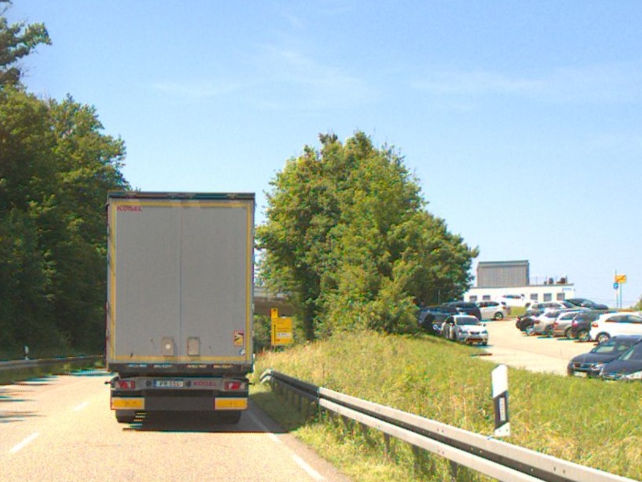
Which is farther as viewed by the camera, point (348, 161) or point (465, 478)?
point (348, 161)

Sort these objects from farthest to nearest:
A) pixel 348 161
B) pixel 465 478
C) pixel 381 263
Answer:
pixel 348 161
pixel 381 263
pixel 465 478

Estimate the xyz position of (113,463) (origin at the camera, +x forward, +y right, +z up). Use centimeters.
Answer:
(1700, -261, -266)

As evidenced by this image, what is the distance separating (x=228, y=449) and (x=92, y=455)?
86.3 inches

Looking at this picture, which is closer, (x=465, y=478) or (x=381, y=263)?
(x=465, y=478)

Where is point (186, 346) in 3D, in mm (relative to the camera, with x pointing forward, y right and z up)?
(22834, -2253, -1678)

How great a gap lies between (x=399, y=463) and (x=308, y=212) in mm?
62208

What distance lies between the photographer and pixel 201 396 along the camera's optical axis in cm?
2375

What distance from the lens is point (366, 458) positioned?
17.5m

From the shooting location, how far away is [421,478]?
1499 centimetres

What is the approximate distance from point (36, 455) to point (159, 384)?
5.04 meters

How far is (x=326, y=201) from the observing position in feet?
241

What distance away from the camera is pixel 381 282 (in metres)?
63.8

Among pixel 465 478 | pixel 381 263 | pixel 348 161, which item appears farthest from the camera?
pixel 348 161

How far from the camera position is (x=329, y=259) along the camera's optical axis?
2872 inches

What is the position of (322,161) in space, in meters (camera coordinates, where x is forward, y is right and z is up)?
(78.53, 0.05, 4.26)

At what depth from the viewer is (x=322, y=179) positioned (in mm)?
77787

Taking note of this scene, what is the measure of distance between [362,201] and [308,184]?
641cm

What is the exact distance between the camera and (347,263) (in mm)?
69193

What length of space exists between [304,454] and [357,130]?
61.1m

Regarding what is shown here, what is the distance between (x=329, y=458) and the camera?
59.3ft

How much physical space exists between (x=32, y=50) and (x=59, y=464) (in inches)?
2080
